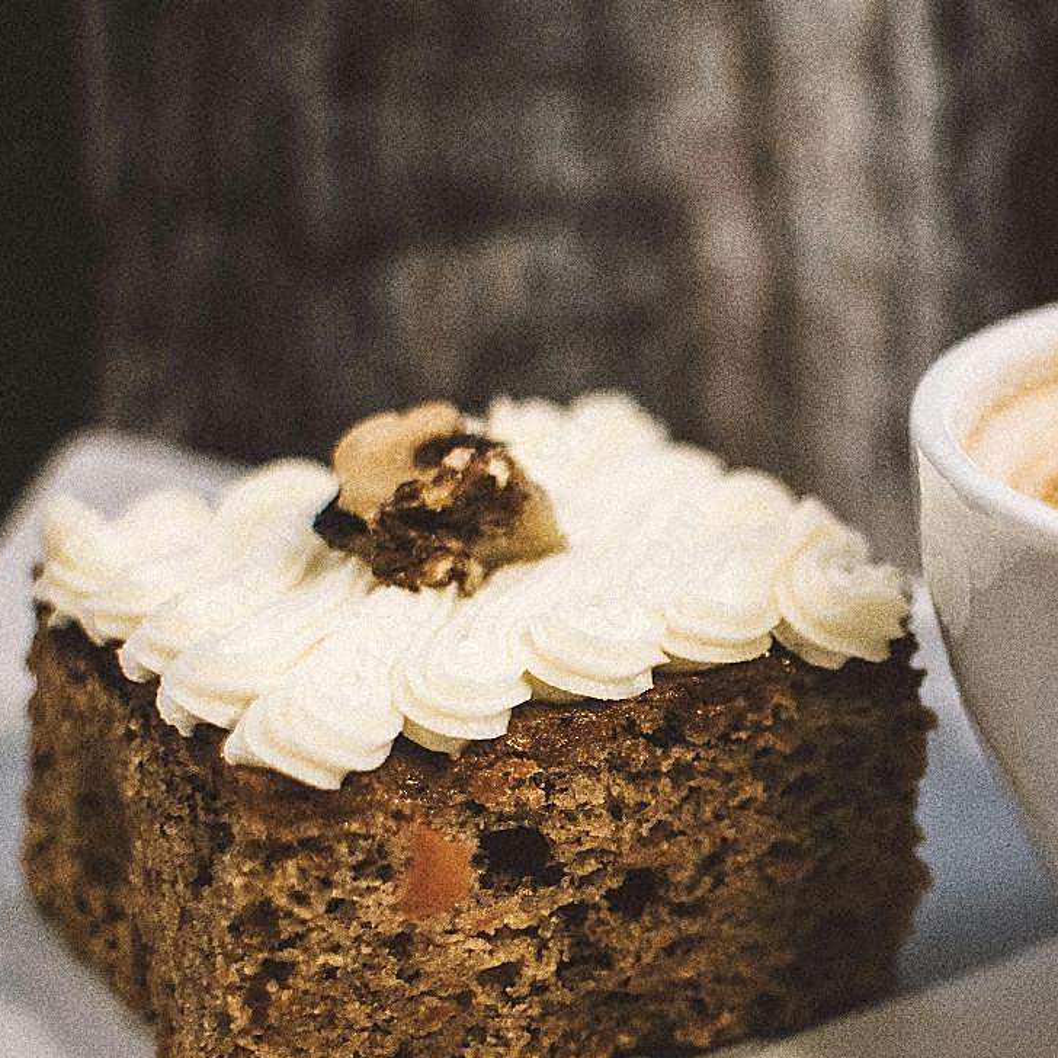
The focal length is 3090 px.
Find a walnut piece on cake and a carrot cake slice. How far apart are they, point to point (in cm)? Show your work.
Walnut piece on cake: at (433, 500), depth ≈ 30.9 cm
Carrot cake slice: at (468, 773), depth ≈ 29.5 cm
Difference in the image plane ≈ 2.7 cm
Depth difference = 30.9 - 29.5 = 1.4 cm
Straight-line distance = sqrt(difference in the image plane^2 + depth difference^2) = sqrt(2.7^2 + 1.4^2) = 3.0 cm
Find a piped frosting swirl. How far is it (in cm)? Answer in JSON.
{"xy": [452, 645], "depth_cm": 29.8}
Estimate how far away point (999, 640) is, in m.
0.30
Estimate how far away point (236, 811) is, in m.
0.29
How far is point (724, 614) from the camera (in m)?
0.31
